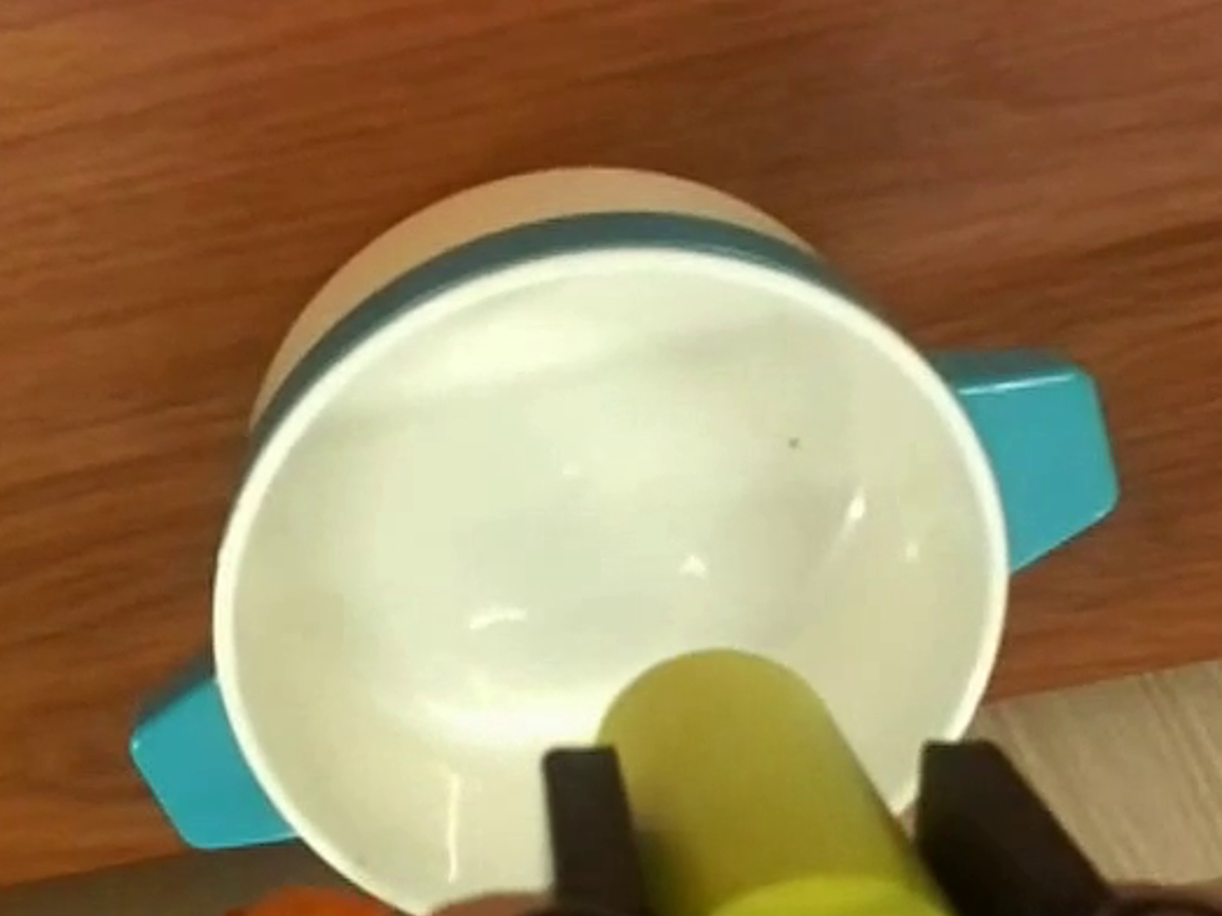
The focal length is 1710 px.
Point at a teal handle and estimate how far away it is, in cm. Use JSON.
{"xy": [1022, 391], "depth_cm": 25.5}
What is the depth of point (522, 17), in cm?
27.9
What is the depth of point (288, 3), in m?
0.28
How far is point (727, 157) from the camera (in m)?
0.29
